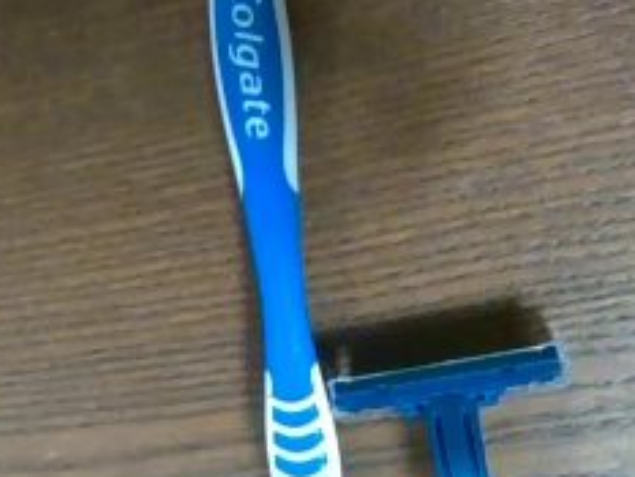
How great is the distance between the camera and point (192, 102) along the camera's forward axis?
161 millimetres

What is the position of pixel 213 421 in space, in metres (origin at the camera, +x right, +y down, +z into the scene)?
(-0.021, 0.036, 0.174)

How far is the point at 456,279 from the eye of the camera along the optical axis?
0.16m

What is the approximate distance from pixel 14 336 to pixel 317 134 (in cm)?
7.4

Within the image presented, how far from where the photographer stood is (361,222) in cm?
16.1

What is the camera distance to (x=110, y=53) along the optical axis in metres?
0.16

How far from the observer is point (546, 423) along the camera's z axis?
0.541ft

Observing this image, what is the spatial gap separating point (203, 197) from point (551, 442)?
0.262 ft

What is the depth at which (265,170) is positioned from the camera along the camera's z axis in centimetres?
15.0

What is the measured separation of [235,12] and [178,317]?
2.34 inches

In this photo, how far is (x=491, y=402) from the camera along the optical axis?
15.4 centimetres

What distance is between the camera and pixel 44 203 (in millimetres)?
169

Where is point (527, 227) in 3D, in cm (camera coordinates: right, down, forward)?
(3.7, -0.2, 15.8)

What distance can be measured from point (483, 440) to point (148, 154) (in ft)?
0.27

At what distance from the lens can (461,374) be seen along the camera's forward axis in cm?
15.4

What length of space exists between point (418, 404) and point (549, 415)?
0.088ft

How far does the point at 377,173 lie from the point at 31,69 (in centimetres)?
6.7

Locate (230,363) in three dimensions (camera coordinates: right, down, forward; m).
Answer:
(-0.017, 0.024, 0.171)
